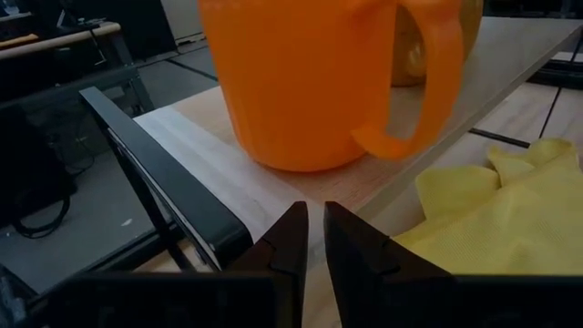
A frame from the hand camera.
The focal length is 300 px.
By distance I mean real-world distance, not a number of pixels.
[request] Let me check the distance from the spot at column 464, row 96 to the spot at column 224, row 64.
[reply] 6.2 inches
[request] Any orange mug in view?
[reply] Yes
[request] Say whether the spot at column 318, row 56 sits closer to the lens than the spot at column 209, row 133 does.
[reply] Yes
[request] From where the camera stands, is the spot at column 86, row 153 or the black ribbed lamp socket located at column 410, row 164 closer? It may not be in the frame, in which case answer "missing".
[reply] missing
